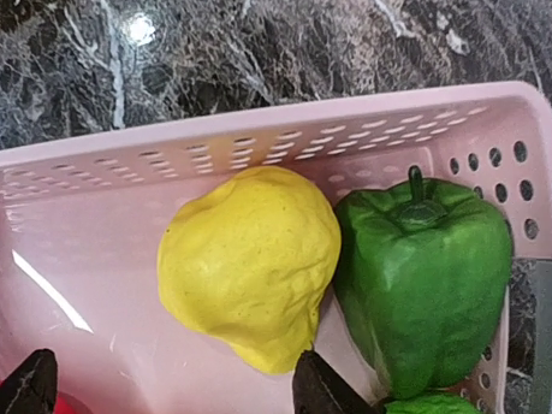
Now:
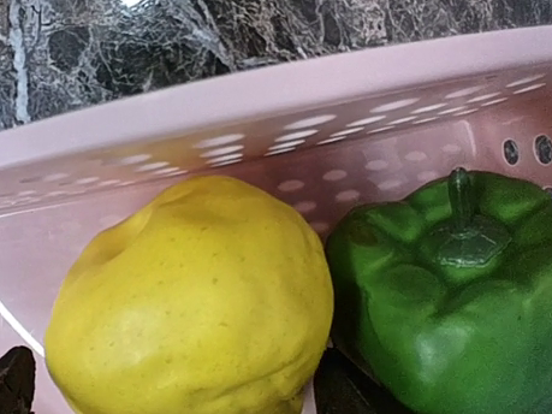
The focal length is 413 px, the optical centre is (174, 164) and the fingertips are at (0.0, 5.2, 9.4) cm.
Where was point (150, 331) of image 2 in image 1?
[248, 236]
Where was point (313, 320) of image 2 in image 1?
[332, 238]
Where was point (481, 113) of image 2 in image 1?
[436, 141]
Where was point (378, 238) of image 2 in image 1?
[365, 204]
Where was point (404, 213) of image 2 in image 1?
[383, 195]
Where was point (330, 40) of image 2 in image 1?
[336, 89]
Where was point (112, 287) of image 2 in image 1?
[223, 215]
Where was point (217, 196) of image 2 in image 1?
[276, 173]
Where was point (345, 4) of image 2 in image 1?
[348, 65]
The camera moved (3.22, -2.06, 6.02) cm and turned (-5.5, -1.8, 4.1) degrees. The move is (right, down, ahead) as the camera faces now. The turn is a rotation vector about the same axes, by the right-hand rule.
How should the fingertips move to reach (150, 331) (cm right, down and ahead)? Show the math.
In image 1: (248, 236)
Lens distortion: small
With the camera's turn undone = (248, 236) rotated by (5.5, 1.8, -4.1) degrees = (264, 190)
Shift in y = 190 - 331 = -141 px
Pixels from centre = 190 - 164 = 26 px
Depth = (focal length · move down - pixels from centre · move ahead) / shift = (413 · (-2.06) - 26 · 6.02) / (-141) = (-850.78 - 156.52) / (-141) = -1007.3 / (-141) = 7.1 cm
Right of the camera ≈ -0.4 cm
Down from the camera ≈ 3.1 cm
From the fingertips = (right, down, depth) - fingertips = (-0.4, 3.1, 7.1) - (0.0, 5.2, 9.4) = (-0.4, -2.1, -2.3) cm
Would closing now pinch that exact spot? no
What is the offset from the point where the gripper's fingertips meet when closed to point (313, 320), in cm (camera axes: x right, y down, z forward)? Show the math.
In image 1: (332, 238)
Lens distortion: large, but it mostly cancels out here
With the camera's turn undone = (332, 238) rotated by (5.5, 1.8, -4.1) degrees = (349, 186)
Shift in y = 186 - 320 = -134 px
Pixels from centre = 186 - 164 = 22 px
Depth = (focal length · move down - pixels from centre · move ahead) / shift = (413 · (-2.06) - 22 · 6.02) / (-134) = (-850.78 - 132.44) / (-134) = -983.22 / (-134) = 7.3 cm
Right of the camera ≈ 2.7 cm
Down from the camera ≈ 3.0 cm
From the fingertips = (right, down, depth) - fingertips = (2.7, 3.0, 7.3) - (0.0, 5.2, 9.4) = (2.7, -2.2, -2.1) cm
Would closing now pinch that exact spot? no
